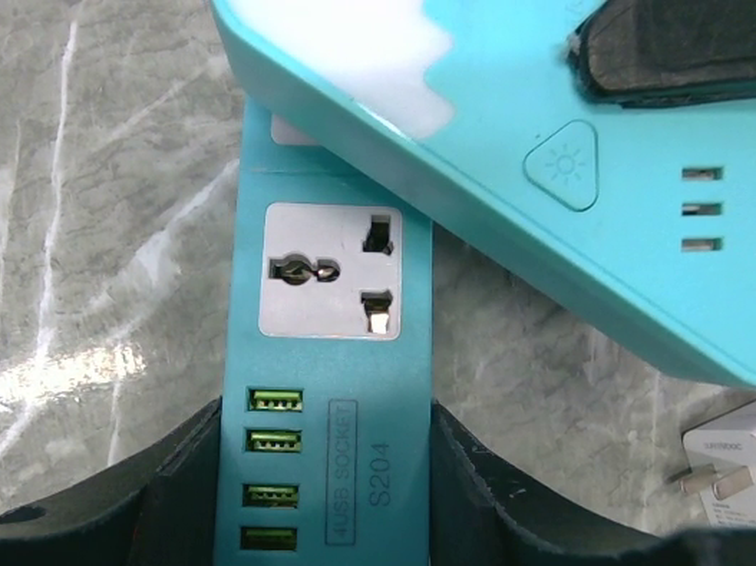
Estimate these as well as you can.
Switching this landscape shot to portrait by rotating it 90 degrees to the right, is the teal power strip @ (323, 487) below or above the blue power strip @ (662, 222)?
above
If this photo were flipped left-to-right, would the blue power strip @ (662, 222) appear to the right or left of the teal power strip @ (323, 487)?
left
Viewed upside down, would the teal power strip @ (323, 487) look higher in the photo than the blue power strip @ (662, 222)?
yes
